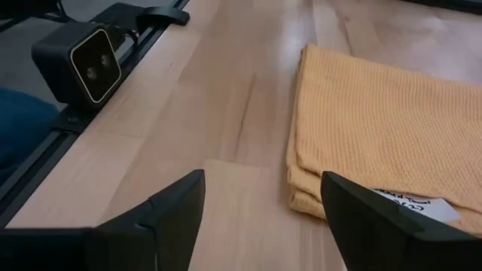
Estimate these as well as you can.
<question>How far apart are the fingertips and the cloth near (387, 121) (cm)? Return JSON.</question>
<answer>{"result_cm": 17.3}</answer>
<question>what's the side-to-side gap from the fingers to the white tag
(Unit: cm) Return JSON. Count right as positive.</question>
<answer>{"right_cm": 11.7}</answer>
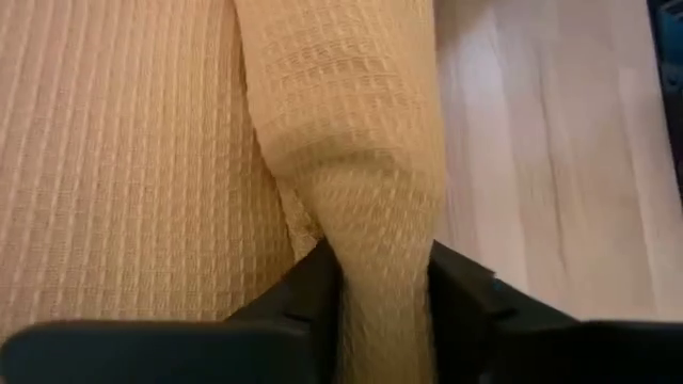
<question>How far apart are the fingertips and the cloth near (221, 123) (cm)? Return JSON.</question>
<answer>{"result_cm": 6.4}</answer>
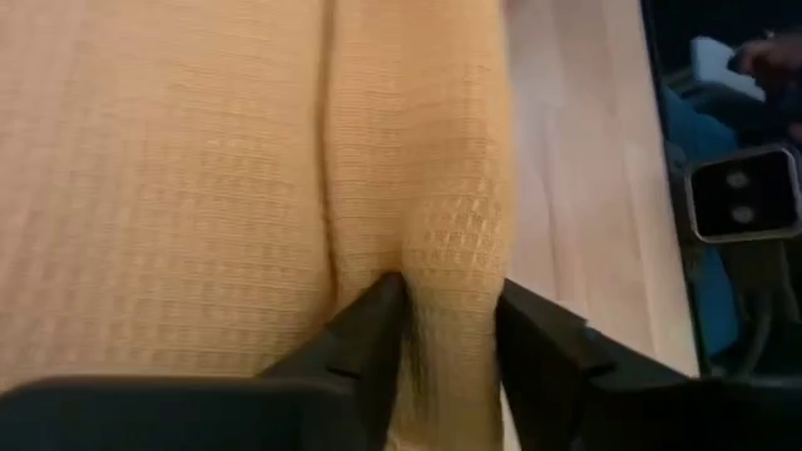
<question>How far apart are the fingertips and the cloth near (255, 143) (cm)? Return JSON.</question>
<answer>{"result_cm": 6.4}</answer>
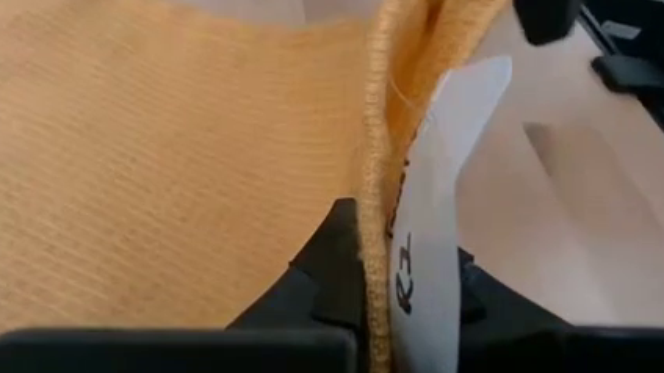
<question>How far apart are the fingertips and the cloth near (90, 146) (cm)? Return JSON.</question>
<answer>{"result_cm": 9.8}</answer>
